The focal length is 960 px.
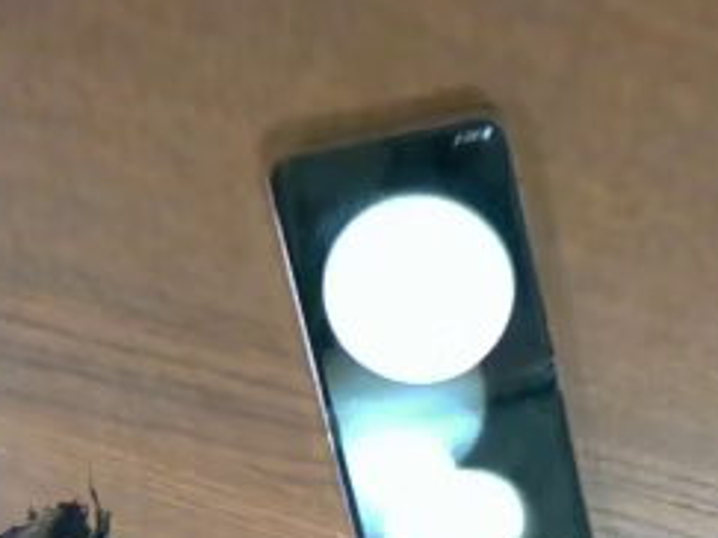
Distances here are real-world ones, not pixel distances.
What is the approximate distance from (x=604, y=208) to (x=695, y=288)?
0.136 ft

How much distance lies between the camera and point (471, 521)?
316mm

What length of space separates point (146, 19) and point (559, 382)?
174 mm

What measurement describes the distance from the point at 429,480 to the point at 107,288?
118 millimetres

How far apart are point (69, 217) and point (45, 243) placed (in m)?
0.011

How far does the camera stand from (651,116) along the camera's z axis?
0.307 m

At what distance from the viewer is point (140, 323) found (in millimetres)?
322

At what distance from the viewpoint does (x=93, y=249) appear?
0.322m

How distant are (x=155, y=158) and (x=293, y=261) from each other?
5.3 cm

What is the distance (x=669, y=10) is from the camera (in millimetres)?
305

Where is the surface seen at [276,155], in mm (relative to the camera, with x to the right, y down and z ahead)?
(-24, -36, 316)

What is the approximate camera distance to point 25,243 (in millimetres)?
323

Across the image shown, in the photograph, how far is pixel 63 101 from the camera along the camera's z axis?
0.320 metres

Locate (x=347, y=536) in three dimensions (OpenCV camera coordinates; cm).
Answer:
(-0.2, 8.6, 32.1)

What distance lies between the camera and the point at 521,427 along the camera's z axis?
314mm

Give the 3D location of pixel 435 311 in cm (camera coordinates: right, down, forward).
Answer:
(2.6, 1.4, 31.3)

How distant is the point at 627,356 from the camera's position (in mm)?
312

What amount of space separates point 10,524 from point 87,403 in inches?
1.73
